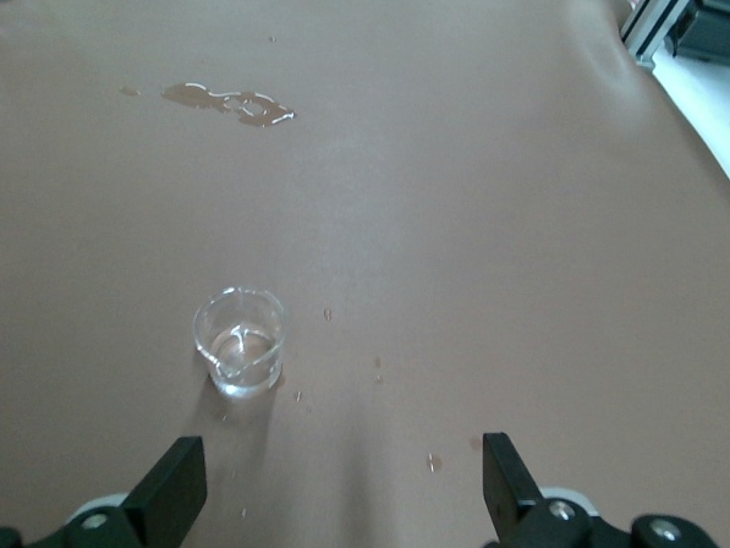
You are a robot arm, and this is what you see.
1. Determine whether the point at (100, 27) is located at a distance greater than 1000 millimeters from the camera. Answer yes or no.
no
2. Check if the point at (662, 530) is closer to camera than the point at (17, 23). Answer yes or no.
yes
3. Camera-to-point at (511, 404) range?
321 millimeters
4. depth of the point at (516, 318)
361 millimeters
5. How far is the point at (180, 239) from where the picture was taken?
358 millimeters
6. Straight-line distance, the point at (100, 27) to the point at (558, 18)?
584 millimeters
7. Is the point at (558, 18) at less than 1300 millimeters from the camera? Answer yes or no.
yes
